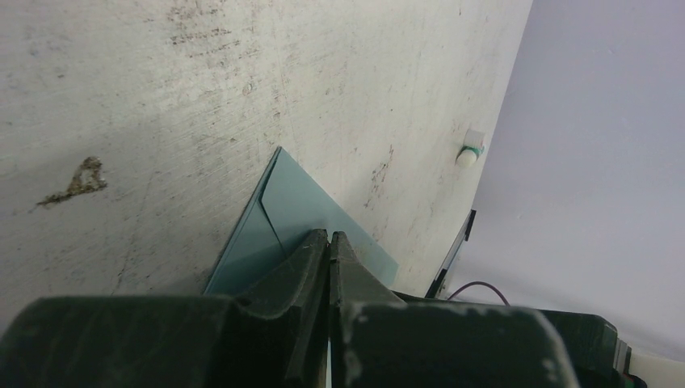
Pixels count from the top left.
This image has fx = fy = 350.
> Let me know the depth of the surface at (356, 107).
0.145 m.
> Let me know the depth of the surface at (292, 262).
0.103 m.
> Let me know the depth of the surface at (461, 90).
0.302 m.
> Let me know the depth of the surface at (515, 152).
0.712 m.
> Let me know the depth of the surface at (662, 155).
0.593 m.
> Let me know the depth of the surface at (181, 238).
0.088 m.
